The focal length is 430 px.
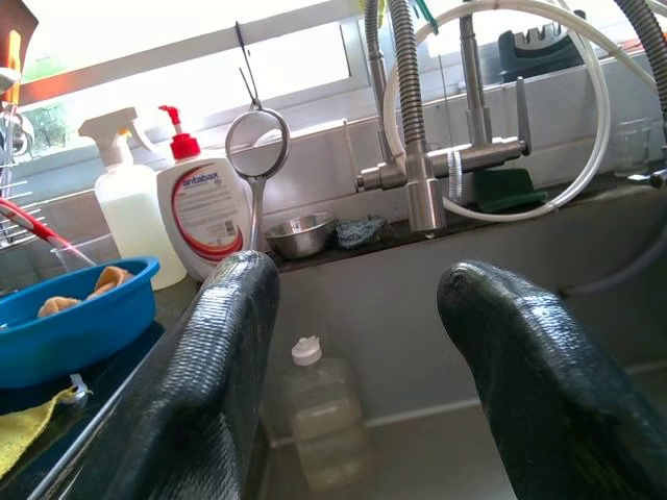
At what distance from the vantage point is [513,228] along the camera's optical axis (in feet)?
1.48

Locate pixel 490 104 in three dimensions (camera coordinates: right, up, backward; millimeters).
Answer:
(168, 162, -473)

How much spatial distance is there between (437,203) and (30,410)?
30.1 cm

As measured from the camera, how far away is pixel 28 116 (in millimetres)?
560

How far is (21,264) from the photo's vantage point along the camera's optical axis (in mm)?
527

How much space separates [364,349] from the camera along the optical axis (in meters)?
0.49

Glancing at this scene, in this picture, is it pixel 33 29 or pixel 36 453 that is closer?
pixel 36 453

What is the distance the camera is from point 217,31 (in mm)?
478

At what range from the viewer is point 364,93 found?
1.849ft

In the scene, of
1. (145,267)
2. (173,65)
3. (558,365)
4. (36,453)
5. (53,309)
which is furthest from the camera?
(173,65)

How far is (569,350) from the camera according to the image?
0.201ft

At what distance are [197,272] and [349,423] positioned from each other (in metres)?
0.24

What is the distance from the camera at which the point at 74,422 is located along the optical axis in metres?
0.26

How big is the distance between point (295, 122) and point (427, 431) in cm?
43.0

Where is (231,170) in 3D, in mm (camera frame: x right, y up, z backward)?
(-121, 86, -461)

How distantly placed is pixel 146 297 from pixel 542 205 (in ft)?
1.31

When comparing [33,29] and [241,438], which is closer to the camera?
[241,438]
